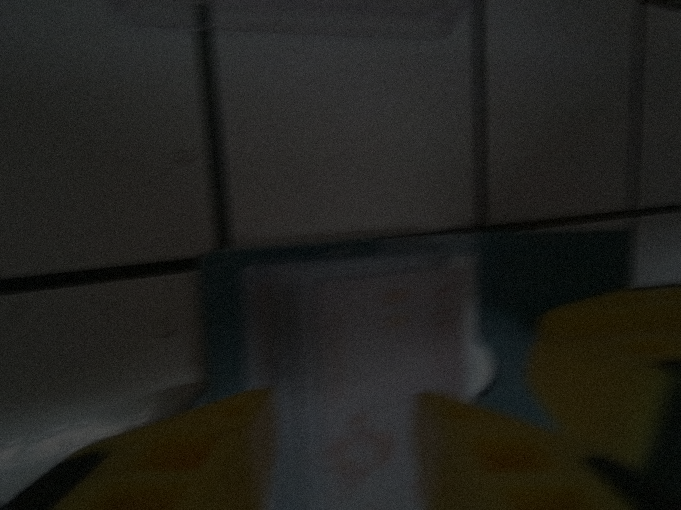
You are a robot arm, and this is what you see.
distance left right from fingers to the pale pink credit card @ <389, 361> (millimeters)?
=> right: 15
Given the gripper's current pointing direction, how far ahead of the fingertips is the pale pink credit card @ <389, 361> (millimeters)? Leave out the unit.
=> 39
